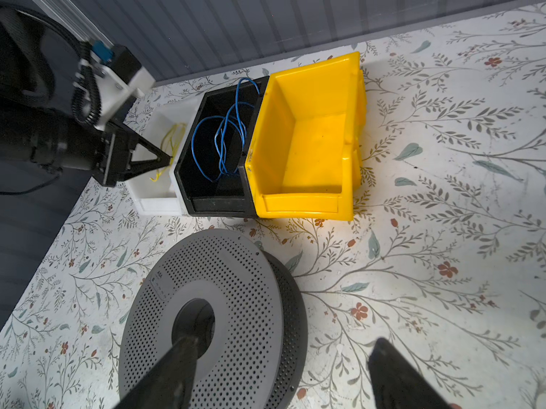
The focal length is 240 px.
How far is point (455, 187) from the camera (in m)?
0.256
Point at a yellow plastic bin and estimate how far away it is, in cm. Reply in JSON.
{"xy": [304, 156], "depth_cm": 35.4}
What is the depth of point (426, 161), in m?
0.279
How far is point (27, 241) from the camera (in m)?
0.570
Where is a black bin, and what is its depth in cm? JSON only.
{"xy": [221, 198], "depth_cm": 33.1}
